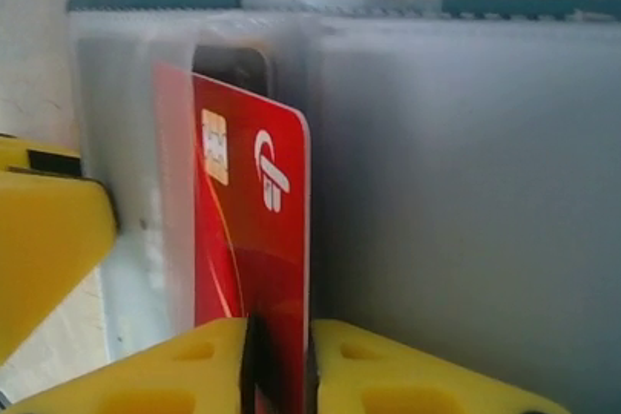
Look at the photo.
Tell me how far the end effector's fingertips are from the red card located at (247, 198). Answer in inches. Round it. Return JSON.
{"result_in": 1}
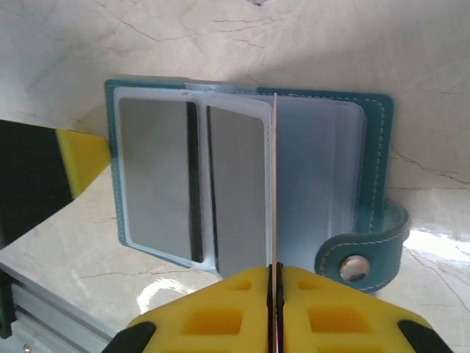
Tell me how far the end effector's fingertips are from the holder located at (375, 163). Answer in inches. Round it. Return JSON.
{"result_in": 3}
